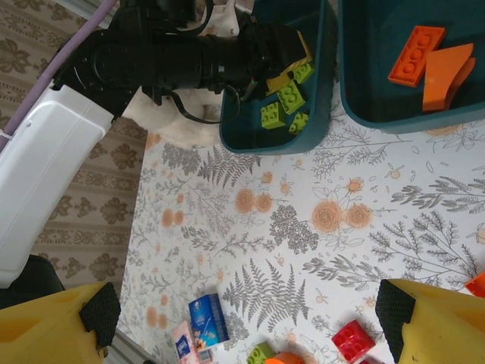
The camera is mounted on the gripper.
How far is it from the fingertips to the red rectangular plastic brick near column 425, row 39? approx. 14.2 inches
How far from the tips of my gripper is the green brick near column 292, row 100? approx. 15.1 inches
